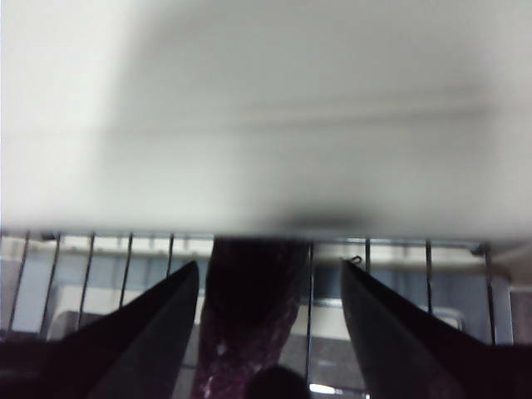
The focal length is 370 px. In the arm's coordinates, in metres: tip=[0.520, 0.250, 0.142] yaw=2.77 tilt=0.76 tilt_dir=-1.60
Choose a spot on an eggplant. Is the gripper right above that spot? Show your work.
Eggplant: at (250, 316)
Where the gripper would land: (280, 289)
Gap right in the picture ≈ -0.009 m
Gap up in the picture ≈ -0.009 m
Picture right, in the arm's axes = (cos(yaw), sin(yaw)) = (cos(2.77), sin(2.77)) = (-0.932, 0.363)
Picture up, in the arm's axes = (-sin(yaw), cos(yaw)) = (-0.363, -0.932)
Move = gap right × picture right + gap up × picture up = -0.009 × (-0.932, 0.363) + (-0.009) × (-0.363, -0.932) = (0.012, 0.005) m
New position = tip + move = (0.520, 0.250) + (0.012, 0.005) = (0.532, 0.255) m
Length of the move = √(0.012² + 0.005²) = 0.013 m
Lined up (within 0.02 m)? 0.013 < 0.02, so yes
